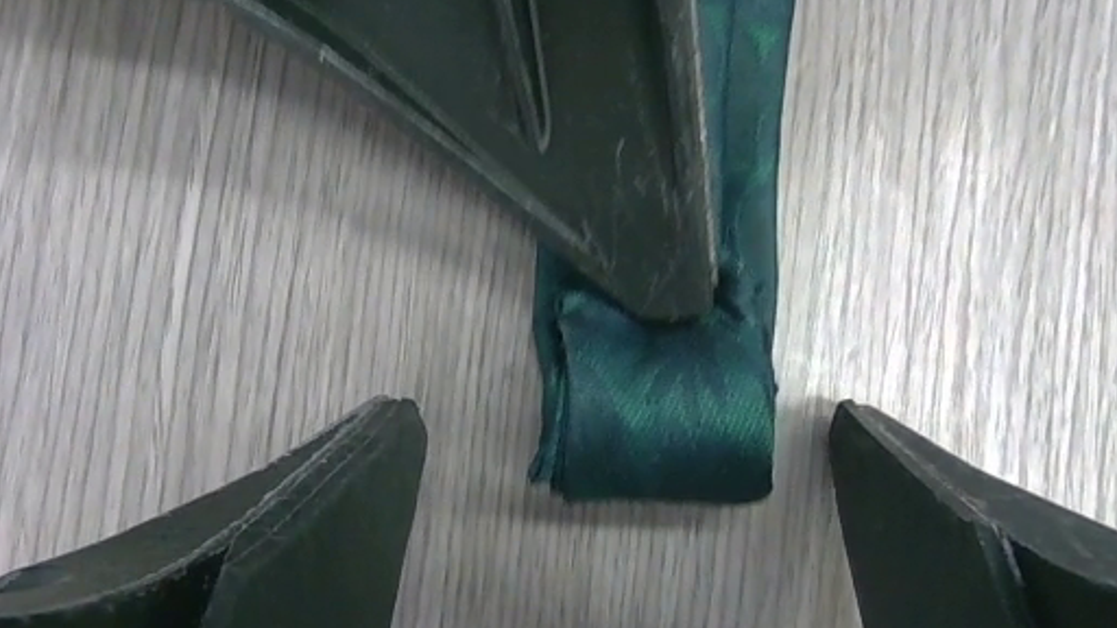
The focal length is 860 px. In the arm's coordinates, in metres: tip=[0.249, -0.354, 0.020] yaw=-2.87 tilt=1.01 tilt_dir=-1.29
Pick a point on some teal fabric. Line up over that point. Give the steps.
Teal fabric: pixel (655, 411)
Going straight down, the gripper lands at: (626, 423)
Offset right in the picture ≈ 0.005 m
Offset up in the picture ≈ 0.002 m
Picture right, in the arm's axes = (cos(yaw), sin(yaw)) = (cos(-2.87), sin(-2.87)) = (-0.963, -0.268)
Picture up, in the arm's axes = (-sin(yaw), cos(yaw)) = (0.268, -0.963)
Move = offset right · picture right + offset up · picture up = 0.005 · (-0.963, -0.268) + 0.002 · (0.268, -0.963) = (-0.004, -0.003) m
New position = tip + move = (0.249, -0.354) + (-0.004, -0.003) = (0.245, -0.357) m
Distance to move = √((-0.004)² + (-0.003)²) = 0.005 m
Already lined up (within 0.02 m)? 0.005 < 0.02, so yes
